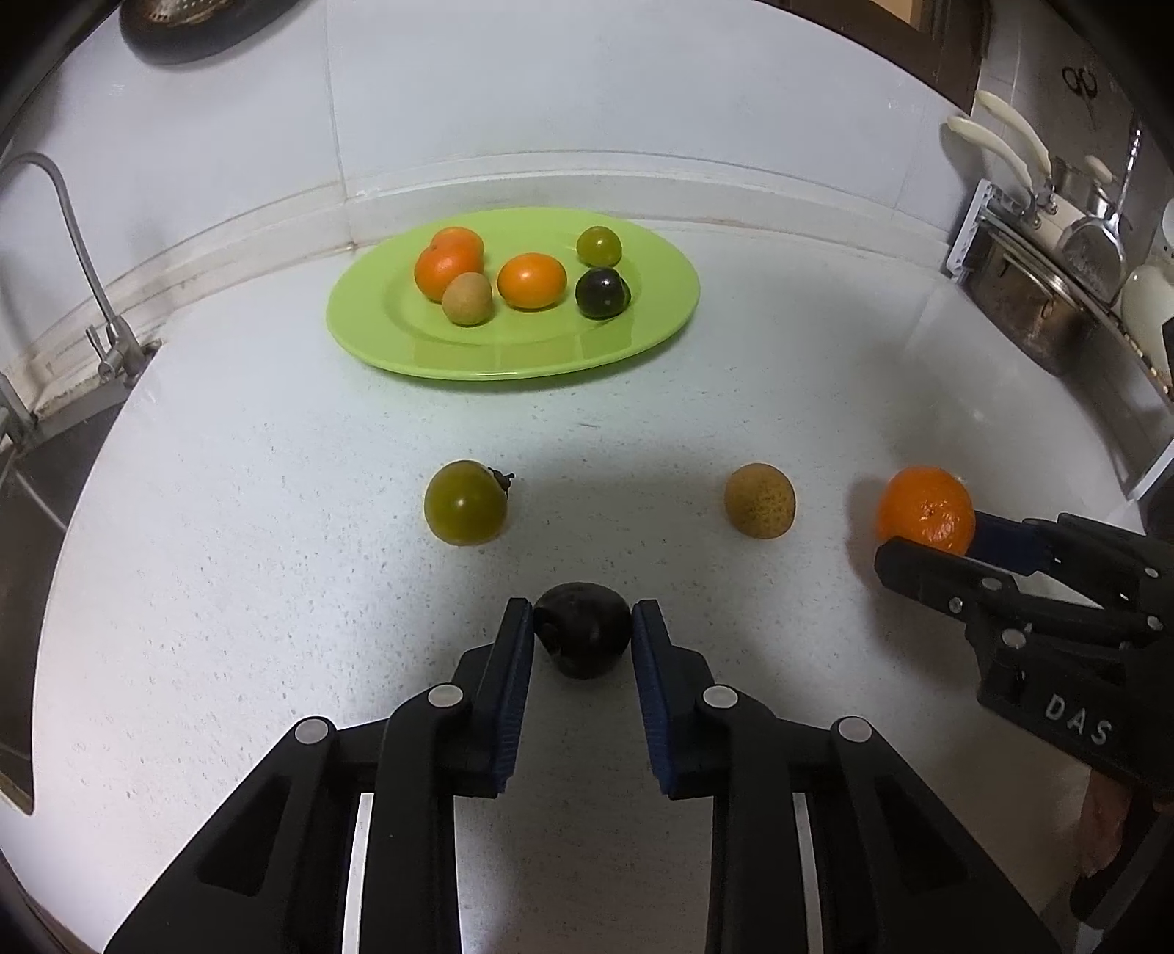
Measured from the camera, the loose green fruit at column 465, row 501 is 13.8cm away.
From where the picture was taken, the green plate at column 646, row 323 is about 21.1cm away.
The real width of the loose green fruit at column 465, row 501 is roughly 2.8cm.
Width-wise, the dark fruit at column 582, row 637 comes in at 2.5cm.
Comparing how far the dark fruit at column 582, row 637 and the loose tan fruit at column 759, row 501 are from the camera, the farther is the loose tan fruit.
